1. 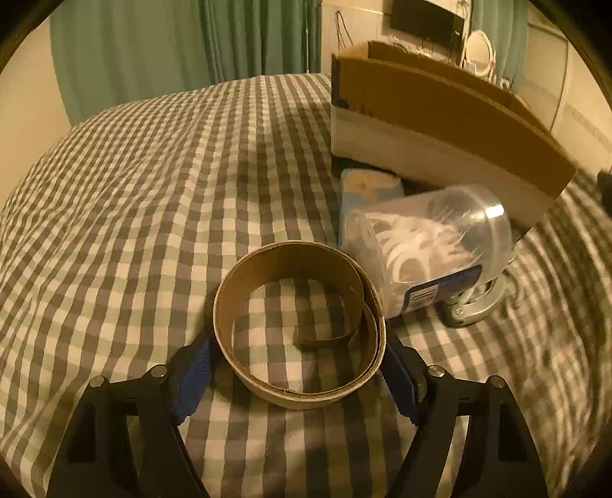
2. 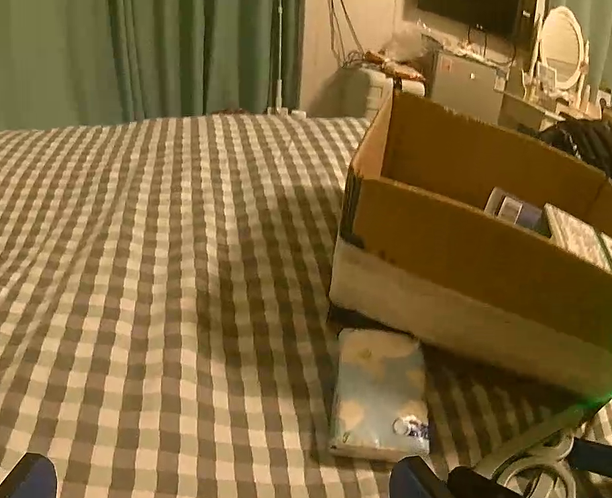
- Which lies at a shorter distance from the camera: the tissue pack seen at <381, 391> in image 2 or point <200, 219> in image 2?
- Comparing the tissue pack seen at <381, 391> in image 2 and point <200, 219> in image 2, the smaller distance from the camera belongs to the tissue pack seen at <381, 391> in image 2.
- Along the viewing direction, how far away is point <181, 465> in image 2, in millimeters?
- The camera sees point <181, 465> in image 2 at a depth of 152 millimetres.
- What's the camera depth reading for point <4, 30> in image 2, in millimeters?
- Looking through the camera, point <4, 30> in image 2 is about 726 millimetres away.
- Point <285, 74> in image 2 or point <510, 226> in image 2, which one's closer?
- Weighing point <510, 226> in image 2 against point <285, 74> in image 2 for camera distance, the nearer is point <510, 226> in image 2.
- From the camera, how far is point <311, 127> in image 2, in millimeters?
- The camera sees point <311, 127> in image 2 at a depth of 468 millimetres.
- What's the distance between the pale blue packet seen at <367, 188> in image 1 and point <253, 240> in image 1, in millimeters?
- The actual distance between the pale blue packet seen at <367, 188> in image 1 and point <253, 240> in image 1 is close to 95 millimetres.
